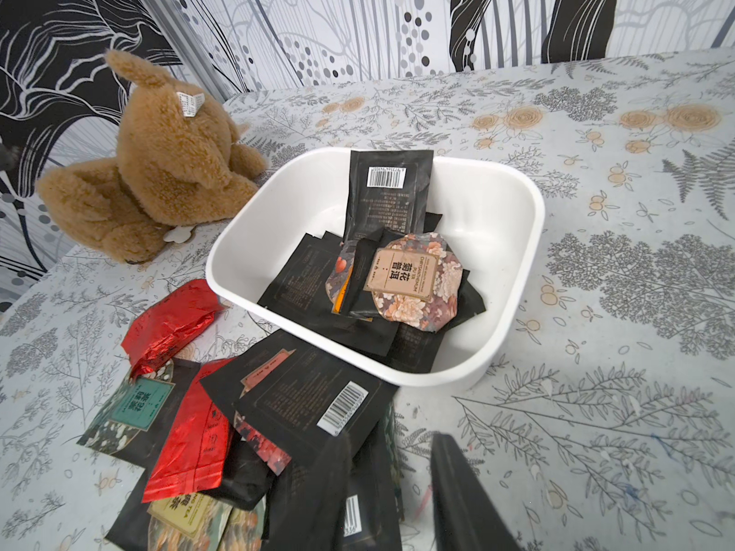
Would nudging the brown plush toy a little to the left in the camera's view make the gap between the brown plush toy and the gripper smaller or larger? larger
From the camera's view, which way should the gripper move to reach the brown plush toy: right or left? left
